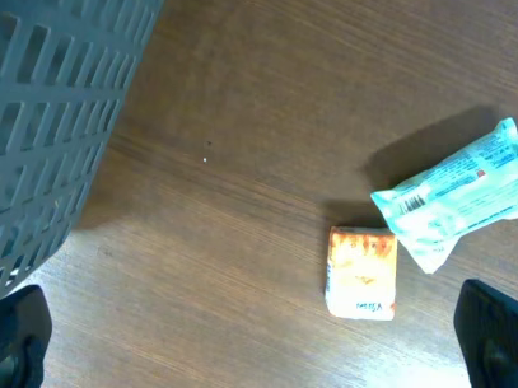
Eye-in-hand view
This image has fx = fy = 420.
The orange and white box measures 5.7 centimetres across.
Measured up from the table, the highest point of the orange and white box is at 2.7 centimetres.
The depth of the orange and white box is 34.7 centimetres.
